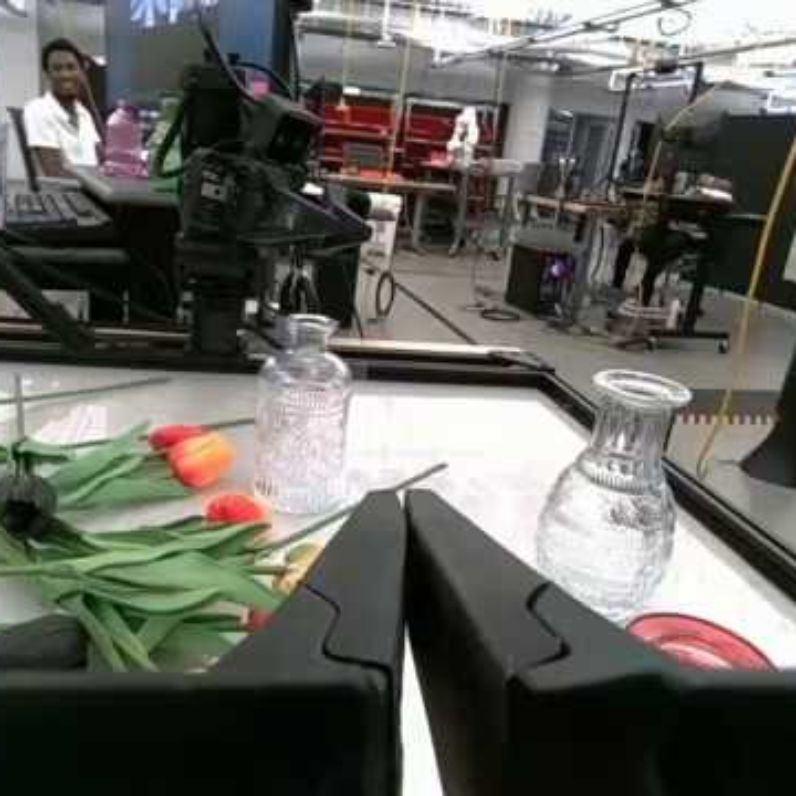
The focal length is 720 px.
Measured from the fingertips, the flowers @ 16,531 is 34.7 cm away.
